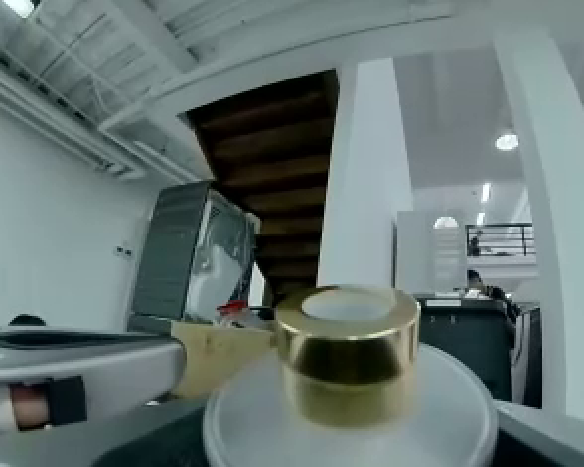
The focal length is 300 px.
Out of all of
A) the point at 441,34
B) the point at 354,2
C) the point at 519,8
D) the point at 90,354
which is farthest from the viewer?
the point at 354,2

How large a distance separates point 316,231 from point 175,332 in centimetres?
164.7

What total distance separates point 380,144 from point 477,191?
4644 millimetres

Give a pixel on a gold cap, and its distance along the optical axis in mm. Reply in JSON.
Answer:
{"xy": [346, 334], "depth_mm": 53}

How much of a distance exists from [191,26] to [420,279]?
2.317 metres

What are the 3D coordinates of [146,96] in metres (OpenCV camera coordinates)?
(-1.114, -1.018, 2.160)

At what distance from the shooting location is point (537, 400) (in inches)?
36.22

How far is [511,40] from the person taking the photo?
37.30 inches

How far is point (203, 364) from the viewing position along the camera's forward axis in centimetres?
110.0

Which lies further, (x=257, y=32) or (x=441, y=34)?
(x=257, y=32)

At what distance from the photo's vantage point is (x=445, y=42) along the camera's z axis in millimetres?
1318

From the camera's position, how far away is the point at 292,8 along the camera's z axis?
159.0cm

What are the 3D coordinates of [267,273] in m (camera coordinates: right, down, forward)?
(-0.282, 0.440, 3.399)

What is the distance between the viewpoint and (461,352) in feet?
3.097

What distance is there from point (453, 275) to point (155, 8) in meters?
2.674

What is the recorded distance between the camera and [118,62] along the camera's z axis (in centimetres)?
213.5

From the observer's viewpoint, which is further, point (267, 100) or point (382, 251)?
point (267, 100)

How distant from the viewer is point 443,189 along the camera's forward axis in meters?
5.691
